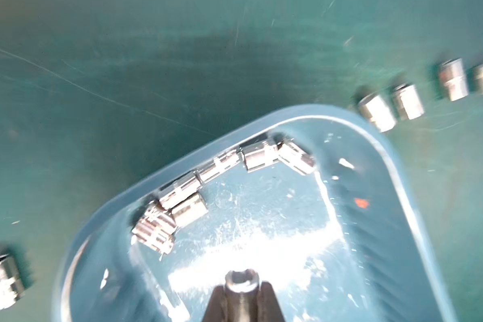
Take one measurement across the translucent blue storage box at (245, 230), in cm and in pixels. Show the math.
Real span ~ 15.7 cm
Endpoints: (80, 230), (424, 230)
Span in the image = 424 - 80 = 344 px
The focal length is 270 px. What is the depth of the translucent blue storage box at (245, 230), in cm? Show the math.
Depth = focal length * real span / span in the image = 270 * 15.7 / 344 = 12.3 cm
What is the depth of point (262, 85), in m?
0.179
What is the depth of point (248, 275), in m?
0.087
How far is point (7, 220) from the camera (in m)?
0.163
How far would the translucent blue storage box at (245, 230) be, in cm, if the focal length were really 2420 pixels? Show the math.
Depth = focal length * real span / span in the image = 2420 * 15.7 / 344 = 110.4 cm
